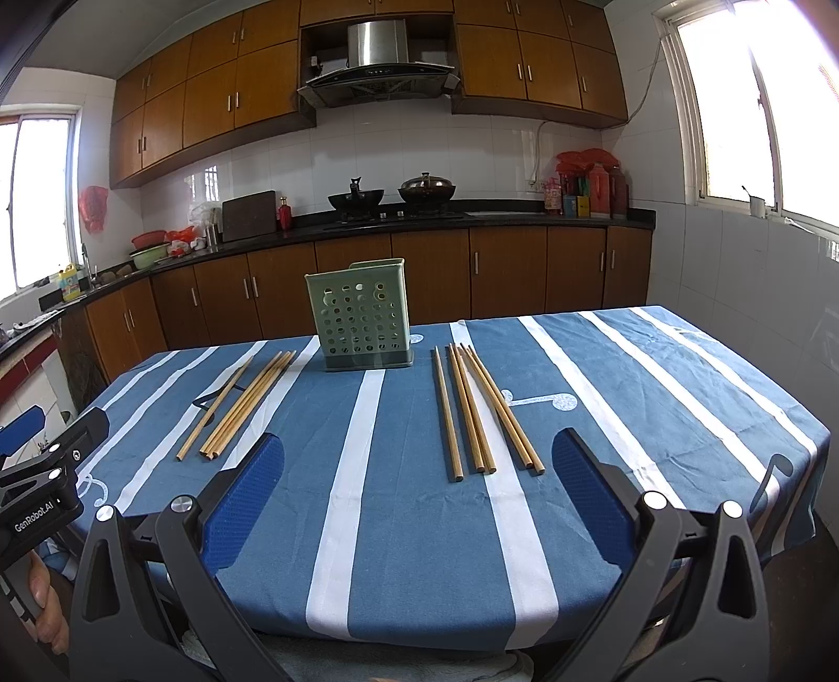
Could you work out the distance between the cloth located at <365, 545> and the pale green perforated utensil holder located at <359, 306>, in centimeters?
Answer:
Roughly 29.7 centimeters.
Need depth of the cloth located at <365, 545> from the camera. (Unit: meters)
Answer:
Roughly 0.199 meters.
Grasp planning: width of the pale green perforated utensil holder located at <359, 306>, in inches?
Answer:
Roughly 5.0 inches.
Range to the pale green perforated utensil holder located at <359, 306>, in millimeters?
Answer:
Roughly 421 millimeters.
